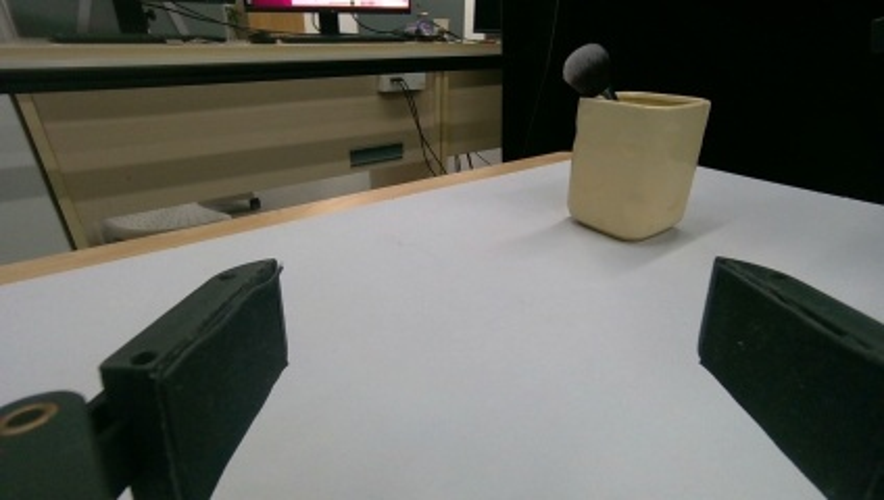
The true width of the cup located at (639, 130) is 3.7 inches.
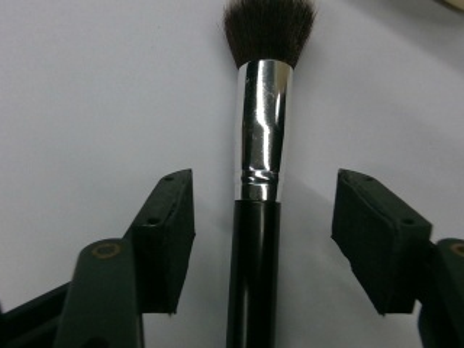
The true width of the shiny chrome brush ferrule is 0.7 inches.
